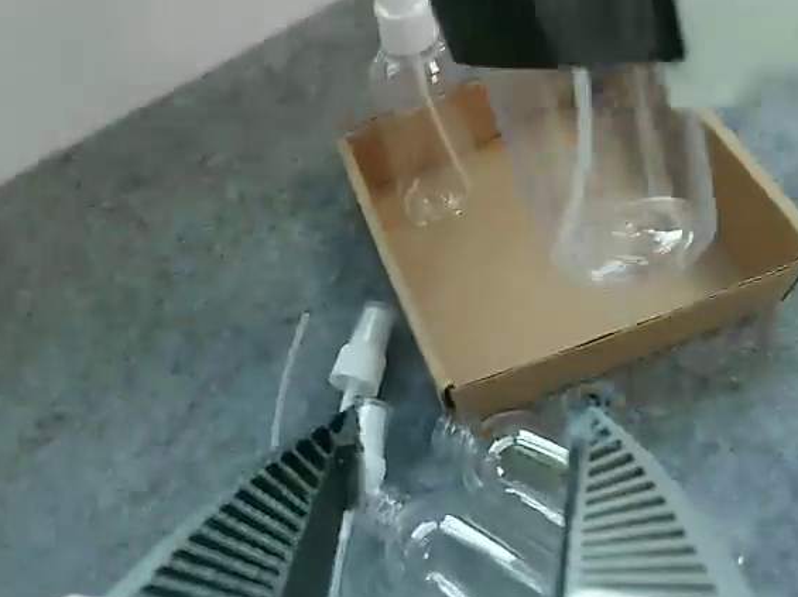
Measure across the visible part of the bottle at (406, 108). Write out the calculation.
Physical span ≈ 3.5 cm
Edge pixels: (376, 113), (455, 101)
Apparent span = √((455 − 376)² + (113 − 101)²) = 80 px
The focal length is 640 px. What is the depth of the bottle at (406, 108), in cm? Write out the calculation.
Depth = focal length × physical span ÷ apparent span = 640 × 3.5 ÷ 80 = 28.0 cm
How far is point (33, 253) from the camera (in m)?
0.388
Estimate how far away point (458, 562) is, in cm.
24.9
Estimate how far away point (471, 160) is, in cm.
34.3
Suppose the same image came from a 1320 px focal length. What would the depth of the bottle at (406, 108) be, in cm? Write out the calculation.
Depth = focal length × physical span ÷ apparent span = 1320 × 3.5 ÷ 80 = 57.8 cm
